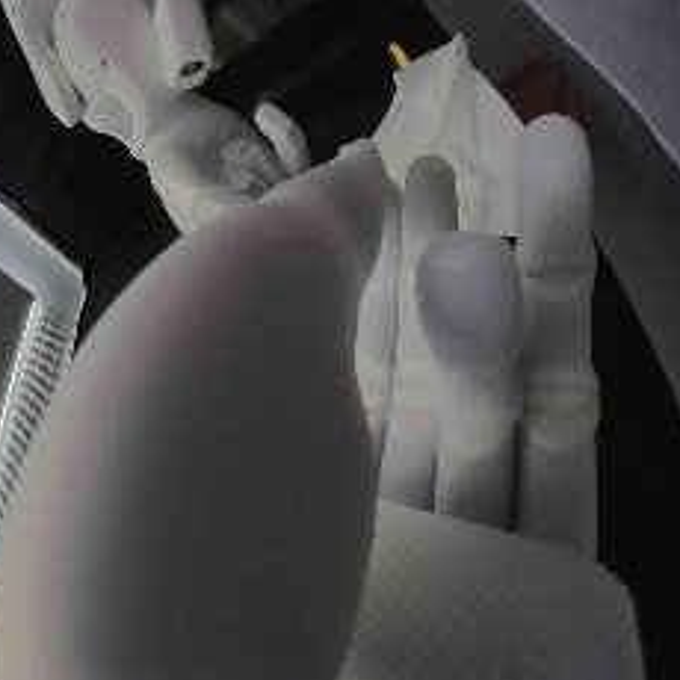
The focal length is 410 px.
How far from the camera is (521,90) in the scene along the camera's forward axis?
28.3 cm

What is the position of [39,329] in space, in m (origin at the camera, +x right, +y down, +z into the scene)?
(-1.146, -0.016, 1.263)

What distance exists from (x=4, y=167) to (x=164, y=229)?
0.689 meters

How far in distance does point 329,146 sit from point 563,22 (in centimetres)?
81.8

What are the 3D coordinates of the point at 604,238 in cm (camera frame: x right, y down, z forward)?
(23.9, -6.8, 31.4)

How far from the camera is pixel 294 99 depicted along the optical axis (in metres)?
1.102

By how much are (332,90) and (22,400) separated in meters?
1.369

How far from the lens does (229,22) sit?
3.135ft

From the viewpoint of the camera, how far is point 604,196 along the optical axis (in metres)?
0.287

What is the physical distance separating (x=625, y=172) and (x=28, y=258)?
175.0 centimetres

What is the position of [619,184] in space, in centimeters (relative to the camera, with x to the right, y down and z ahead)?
(21.2, -8.8, 25.3)

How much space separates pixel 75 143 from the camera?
1.072 m

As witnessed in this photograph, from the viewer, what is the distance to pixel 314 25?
991 millimetres

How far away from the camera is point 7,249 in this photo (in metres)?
1.171

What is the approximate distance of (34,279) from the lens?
4.147ft

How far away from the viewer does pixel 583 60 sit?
228 millimetres
